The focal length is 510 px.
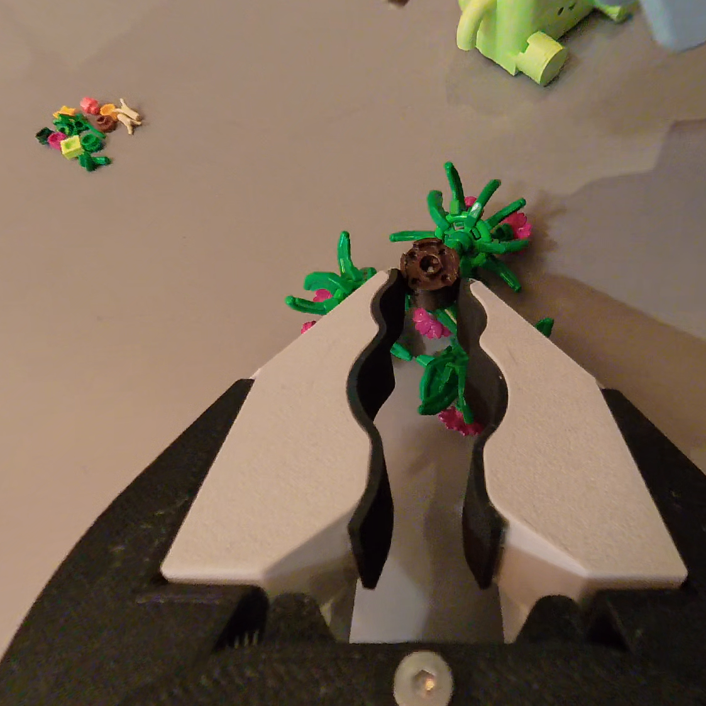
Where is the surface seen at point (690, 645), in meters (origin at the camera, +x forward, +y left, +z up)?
(0.053, -0.038, -0.033)

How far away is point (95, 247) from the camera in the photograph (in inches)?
8.66

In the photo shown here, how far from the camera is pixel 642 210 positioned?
6.66 inches

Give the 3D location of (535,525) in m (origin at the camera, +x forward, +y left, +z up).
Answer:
(0.067, -0.026, -0.024)

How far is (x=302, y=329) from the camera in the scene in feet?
0.60

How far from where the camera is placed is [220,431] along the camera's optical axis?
0.09 m

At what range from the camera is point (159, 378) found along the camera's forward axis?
192mm

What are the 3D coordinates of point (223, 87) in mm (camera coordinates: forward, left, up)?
(237, 55, 120)

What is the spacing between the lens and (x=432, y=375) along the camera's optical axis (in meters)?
0.15

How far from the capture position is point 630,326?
15.6 cm

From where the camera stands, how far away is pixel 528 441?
0.08m

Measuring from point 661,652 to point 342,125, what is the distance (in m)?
0.21

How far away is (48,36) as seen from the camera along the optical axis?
0.28 meters
